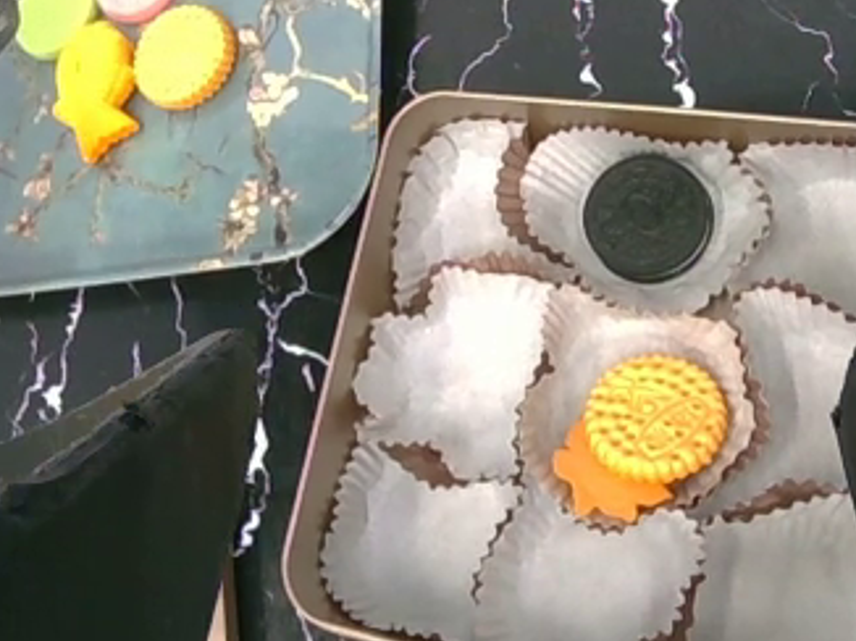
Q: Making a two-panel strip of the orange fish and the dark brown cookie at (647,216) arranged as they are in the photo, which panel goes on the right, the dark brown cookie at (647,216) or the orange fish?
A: The dark brown cookie.
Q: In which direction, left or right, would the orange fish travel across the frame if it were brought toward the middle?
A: Right.
